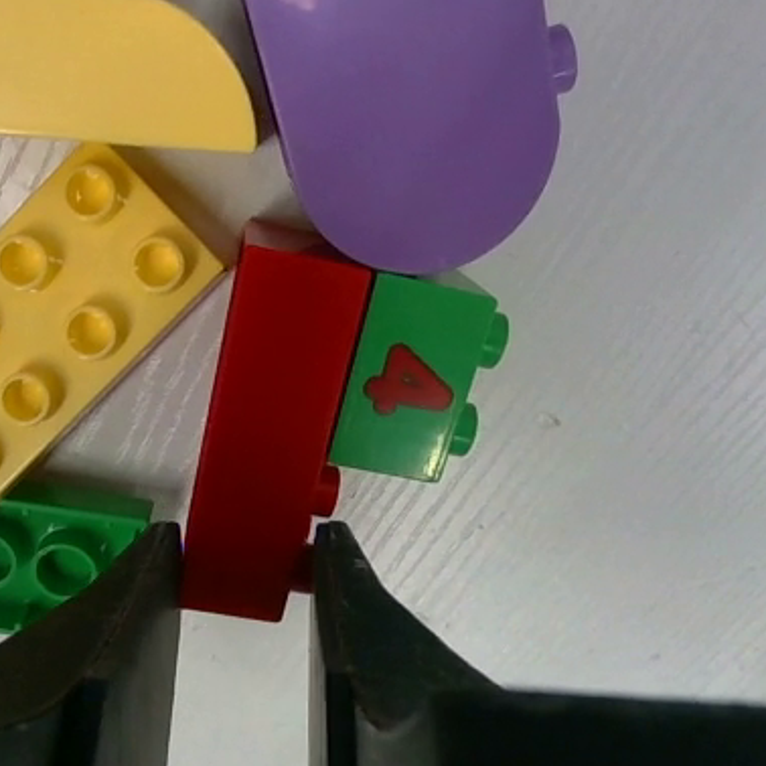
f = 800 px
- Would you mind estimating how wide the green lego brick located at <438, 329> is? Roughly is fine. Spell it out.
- Eighteen millimetres
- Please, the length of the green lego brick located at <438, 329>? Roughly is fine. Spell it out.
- Thirty-two millimetres
